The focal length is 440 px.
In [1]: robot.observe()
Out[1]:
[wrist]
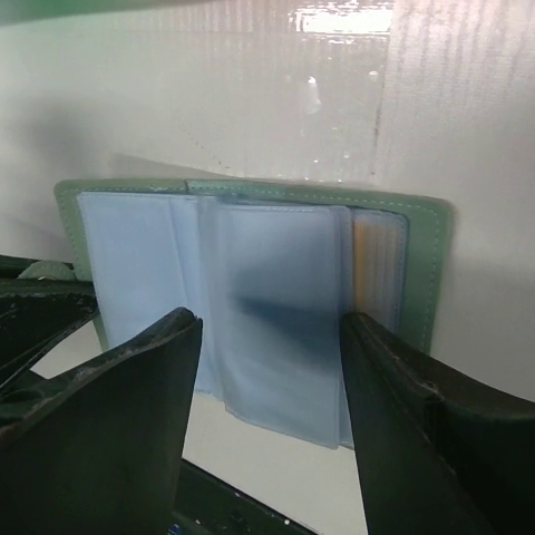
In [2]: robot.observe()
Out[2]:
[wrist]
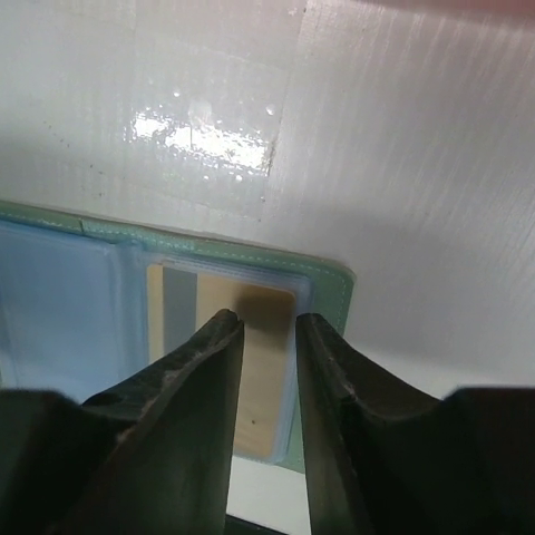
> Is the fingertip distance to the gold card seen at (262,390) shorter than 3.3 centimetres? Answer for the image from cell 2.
No.
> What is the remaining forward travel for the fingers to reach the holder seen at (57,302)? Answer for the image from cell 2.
2.1 centimetres.
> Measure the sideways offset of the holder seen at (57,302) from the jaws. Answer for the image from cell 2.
8.7 centimetres to the left.
